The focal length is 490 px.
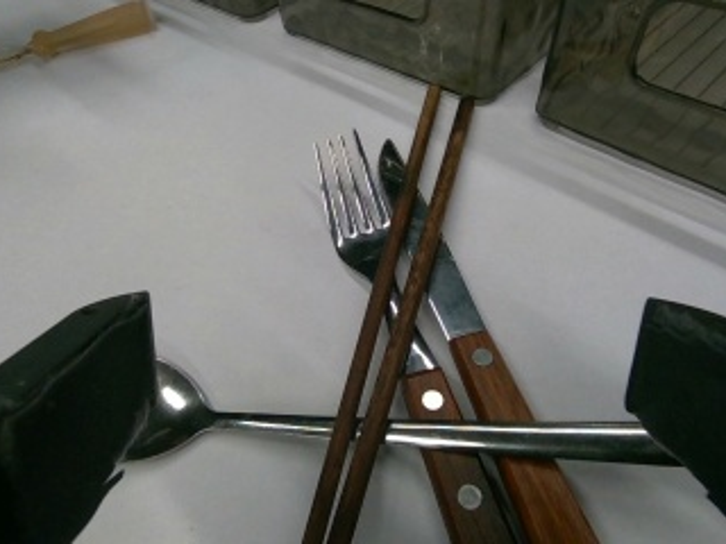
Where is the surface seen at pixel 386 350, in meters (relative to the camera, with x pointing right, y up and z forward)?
(0.007, -0.023, 0.147)

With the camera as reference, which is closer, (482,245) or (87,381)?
(87,381)

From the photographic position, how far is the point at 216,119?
0.25 metres

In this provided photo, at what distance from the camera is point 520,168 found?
20.6cm

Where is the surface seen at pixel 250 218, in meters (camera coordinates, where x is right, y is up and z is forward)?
(-0.047, 0.022, 0.204)

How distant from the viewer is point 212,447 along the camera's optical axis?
14.5cm

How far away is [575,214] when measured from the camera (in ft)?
0.62

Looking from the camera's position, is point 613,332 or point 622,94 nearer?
point 613,332

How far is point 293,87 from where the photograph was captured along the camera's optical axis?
26.2 centimetres

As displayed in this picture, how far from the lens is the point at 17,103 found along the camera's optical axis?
11.26 inches

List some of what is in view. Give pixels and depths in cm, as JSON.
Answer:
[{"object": "fork", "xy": [352, 209], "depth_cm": 20.0}, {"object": "metal spoon", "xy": [314, 429], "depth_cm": 13.9}, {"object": "wooden-handled knife", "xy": [454, 307], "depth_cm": 16.1}]

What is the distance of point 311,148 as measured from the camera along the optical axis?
0.749 feet

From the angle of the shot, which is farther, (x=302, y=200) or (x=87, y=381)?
(x=302, y=200)

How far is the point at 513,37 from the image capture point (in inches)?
8.62

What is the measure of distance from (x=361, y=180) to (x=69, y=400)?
16.4 centimetres

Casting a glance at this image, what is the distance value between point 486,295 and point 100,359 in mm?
129

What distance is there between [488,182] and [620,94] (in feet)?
0.18

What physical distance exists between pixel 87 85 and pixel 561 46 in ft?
0.87
